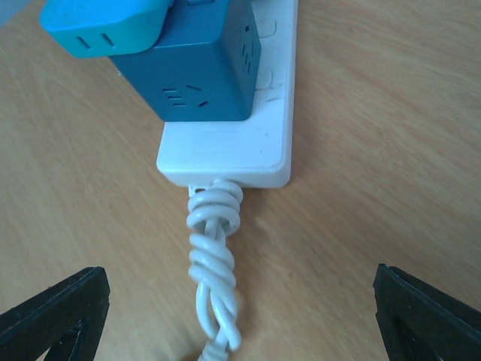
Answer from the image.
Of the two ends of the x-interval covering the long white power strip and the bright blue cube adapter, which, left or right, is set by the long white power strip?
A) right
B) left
A

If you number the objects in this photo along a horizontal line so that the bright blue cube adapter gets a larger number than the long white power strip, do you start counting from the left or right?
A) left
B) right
B

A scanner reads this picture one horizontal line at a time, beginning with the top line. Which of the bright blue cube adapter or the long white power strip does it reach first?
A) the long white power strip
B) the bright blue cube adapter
B

